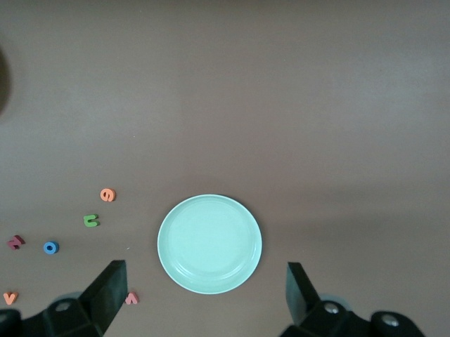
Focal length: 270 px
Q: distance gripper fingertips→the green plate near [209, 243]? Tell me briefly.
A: 0.379 m in a straight line.
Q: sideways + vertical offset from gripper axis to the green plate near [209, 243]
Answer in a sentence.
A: Shift 0.019 m left and 0.127 m down.
